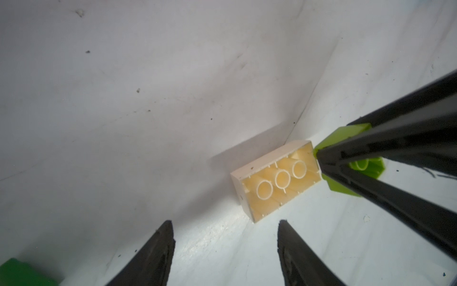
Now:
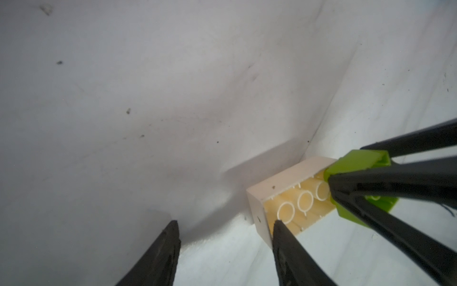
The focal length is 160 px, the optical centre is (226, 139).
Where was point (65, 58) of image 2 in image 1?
[91, 48]
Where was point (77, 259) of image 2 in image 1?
[94, 210]
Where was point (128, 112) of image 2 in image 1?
[138, 91]
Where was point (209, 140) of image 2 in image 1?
[203, 117]
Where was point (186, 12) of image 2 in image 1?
[184, 13]
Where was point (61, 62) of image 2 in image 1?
[88, 51]
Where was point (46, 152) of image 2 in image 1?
[74, 120]
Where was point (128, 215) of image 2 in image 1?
[136, 177]
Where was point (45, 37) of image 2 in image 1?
[77, 32]
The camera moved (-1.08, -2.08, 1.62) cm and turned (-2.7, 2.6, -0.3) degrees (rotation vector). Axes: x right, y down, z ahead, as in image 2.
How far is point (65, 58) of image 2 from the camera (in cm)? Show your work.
Match in image 1: (91, 48)
Lens distortion: small, but non-square pixels can throw off triangulation
Estimated depth ≈ 7.4 cm
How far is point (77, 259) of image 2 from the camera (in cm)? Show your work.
Match in image 1: (94, 210)
Lens distortion: small, but non-square pixels can throw off triangulation
Estimated depth ≈ 8.1 cm
